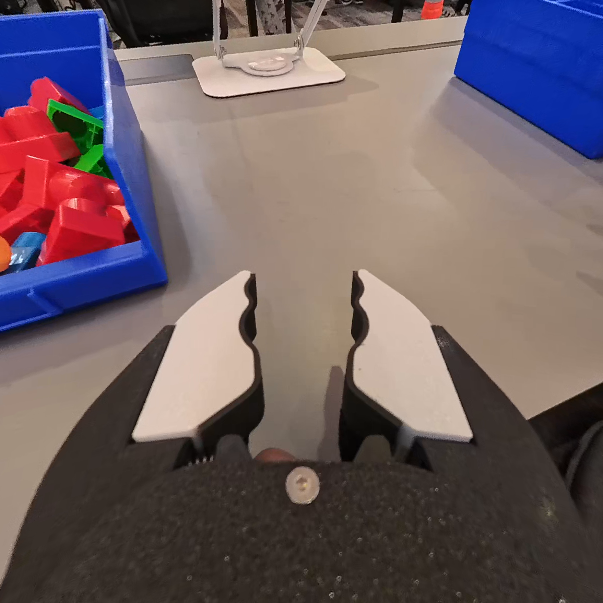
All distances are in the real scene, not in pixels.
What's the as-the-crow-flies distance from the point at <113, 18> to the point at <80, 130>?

66.7 inches

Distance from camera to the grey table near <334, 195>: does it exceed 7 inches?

Yes

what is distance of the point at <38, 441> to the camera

6.1 inches

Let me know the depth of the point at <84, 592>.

1.6 inches

